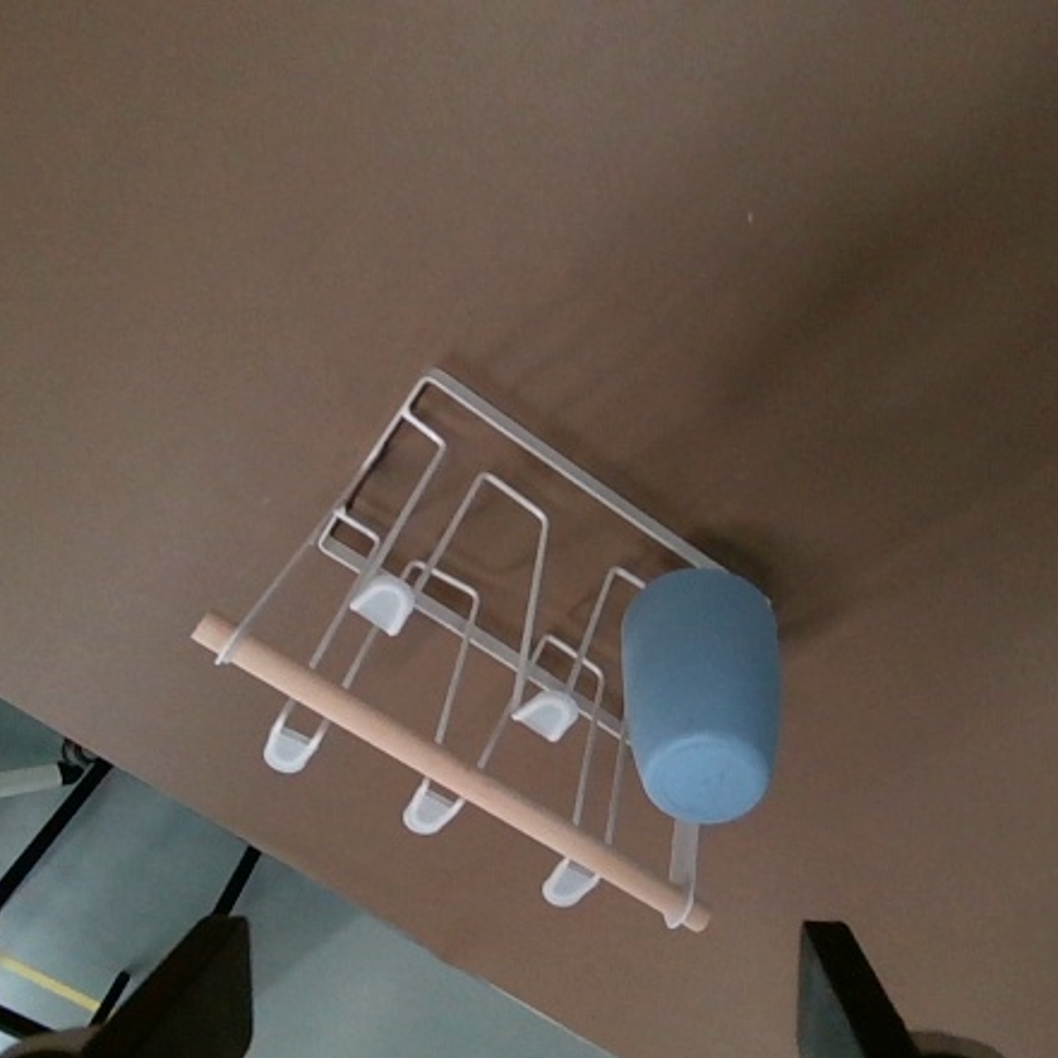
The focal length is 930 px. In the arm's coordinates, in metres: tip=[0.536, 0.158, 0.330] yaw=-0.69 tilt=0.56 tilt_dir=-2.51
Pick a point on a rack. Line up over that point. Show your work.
Rack: pixel (464, 564)
Where the gripper would land: (670, 301)
Offset right in the picture ≈ -0.111 m
Offset up in the picture ≈ -0.155 m
Picture right, in the arm's axes = (cos(yaw), sin(yaw)) = (cos(-0.69), sin(-0.69)) = (0.771, -0.637)
Picture up, in the arm's axes = (-sin(yaw), cos(yaw)) = (0.637, 0.771)
Move = offset right * picture right + offset up * picture up = -0.111 * (0.771, -0.637) + (-0.155) * (0.637, 0.771) = (-0.184, -0.049) m
Target = tip + move = (0.536, 0.158) + (-0.184, -0.049) = (0.352, 0.109) m
Length of the move = sqrt((-0.184)^2 + (-0.049)^2) = 0.190 m
Lined up to begin with (within 0.02 m)? 0.190 >= 0.02, so no
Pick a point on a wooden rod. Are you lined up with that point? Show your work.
Wooden rod: pixel (442, 768)
Where the gripper would land: (670, 301)
Offset right in the picture ≈ -0.075 m
Offset up in the picture ≈ -0.138 m
Picture right, in the arm's axes = (cos(yaw), sin(yaw)) = (cos(-0.69), sin(-0.69)) = (0.771, -0.637)
Picture up, in the arm's axes = (-sin(yaw), cos(yaw)) = (0.637, 0.771)
Move = offset right * picture right + offset up * picture up = -0.075 * (0.771, -0.637) + (-0.138) * (0.637, 0.771) = (-0.146, -0.059) m
Target = tip + move = (0.536, 0.158) + (-0.146, -0.059) = (0.390, 0.099) m
Length of the move = sqrt((-0.146)^2 + (-0.059)^2) = 0.157 m
Lined up (within 0.02 m)? 0.157 >= 0.02, so no
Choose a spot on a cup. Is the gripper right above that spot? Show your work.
Cup: pixel (701, 696)
Where the gripper would land: (670, 301)
Offset right in the picture ≈ 0.027 m
Offset up in the picture ≈ -0.121 m
Picture right, in the arm's axes = (cos(yaw), sin(yaw)) = (cos(-0.69), sin(-0.69)) = (0.771, -0.637)
Picture up, in the arm's axes = (-sin(yaw), cos(yaw)) = (0.637, 0.771)
Move = offset right * picture right + offset up * picture up = 0.027 * (0.771, -0.637) + (-0.121) * (0.637, 0.771) = (-0.056, -0.110) m
Target = tip + move = (0.536, 0.158) + (-0.056, -0.110) = (0.480, 0.048) m
Length of the move = sqrt((-0.056)^2 + (-0.110)^2) = 0.123 m
Lined up (within 0.02 m)? 0.123 >= 0.02, so no
